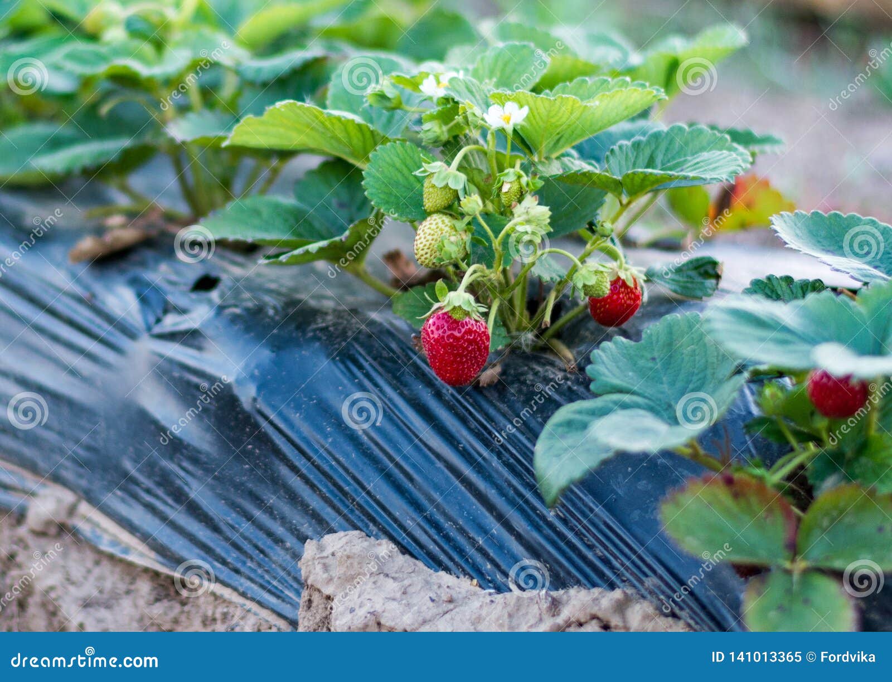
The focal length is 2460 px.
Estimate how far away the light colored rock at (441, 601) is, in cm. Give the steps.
Edge pixels: (297, 626), (689, 626)
True size ≈ 16.3 cm
Apparent size = 689 - 297 = 392 px
Depth = focal length · true size / apparent size = 2460 · 16.3 / 392 = 102.3 cm
